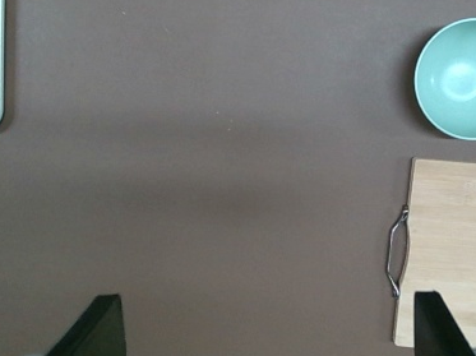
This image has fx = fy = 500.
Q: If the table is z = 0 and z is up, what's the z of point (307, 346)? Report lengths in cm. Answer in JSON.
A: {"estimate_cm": 0.0}
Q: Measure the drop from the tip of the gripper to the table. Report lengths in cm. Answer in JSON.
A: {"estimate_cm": 43.4}
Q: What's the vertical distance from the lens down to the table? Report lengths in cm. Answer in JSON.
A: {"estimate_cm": 59.2}
